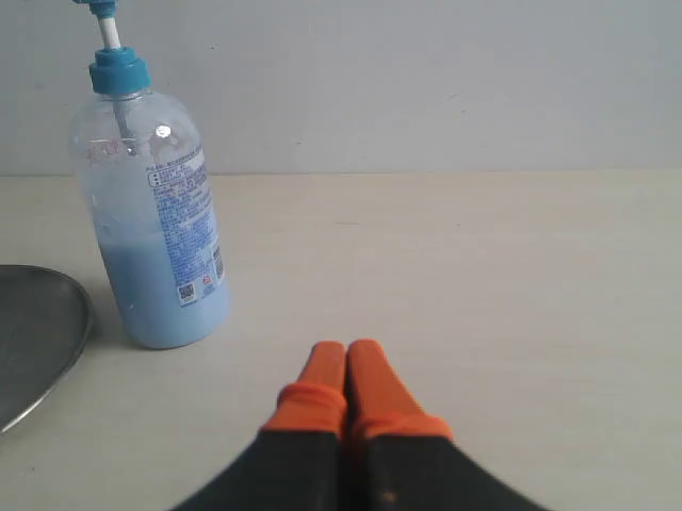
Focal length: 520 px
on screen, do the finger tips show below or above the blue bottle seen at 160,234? Below.
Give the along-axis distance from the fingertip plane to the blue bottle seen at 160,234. 24.7 cm.
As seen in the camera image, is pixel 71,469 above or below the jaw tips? Below.
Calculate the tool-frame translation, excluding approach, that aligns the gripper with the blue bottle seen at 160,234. Left: 12.5 cm and down: 5.4 cm.
